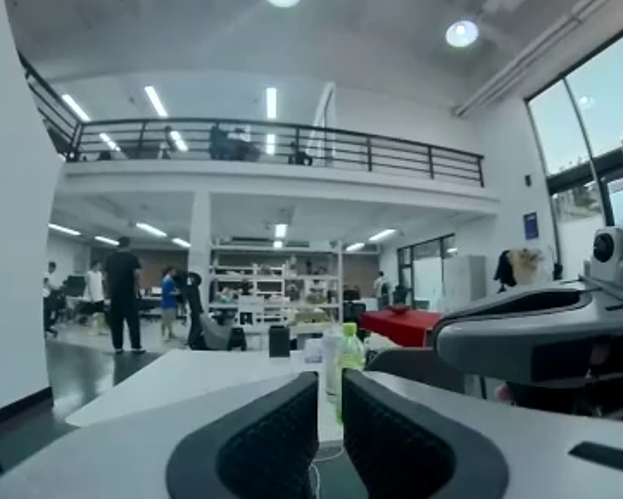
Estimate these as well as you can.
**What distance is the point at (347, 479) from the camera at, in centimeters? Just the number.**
122

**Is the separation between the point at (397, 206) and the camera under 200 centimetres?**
Nope

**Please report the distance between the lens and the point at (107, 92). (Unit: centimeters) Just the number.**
470

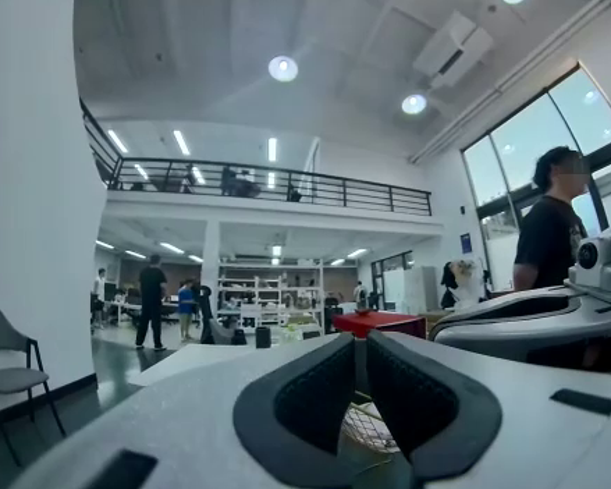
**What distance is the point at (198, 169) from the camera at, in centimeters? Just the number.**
449

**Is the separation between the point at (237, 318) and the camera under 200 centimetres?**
Nope

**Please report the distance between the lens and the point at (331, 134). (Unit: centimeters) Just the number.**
527

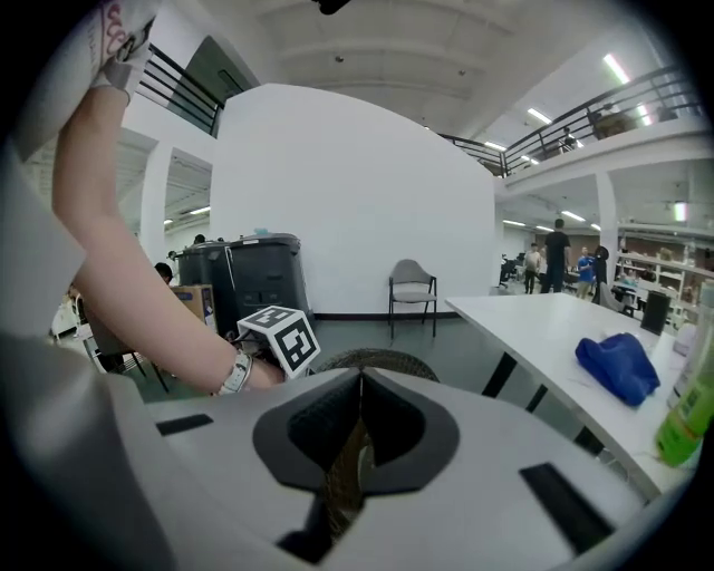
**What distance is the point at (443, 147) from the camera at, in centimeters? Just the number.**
163

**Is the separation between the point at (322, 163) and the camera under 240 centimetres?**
Yep

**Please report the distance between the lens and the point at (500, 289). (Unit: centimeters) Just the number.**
412

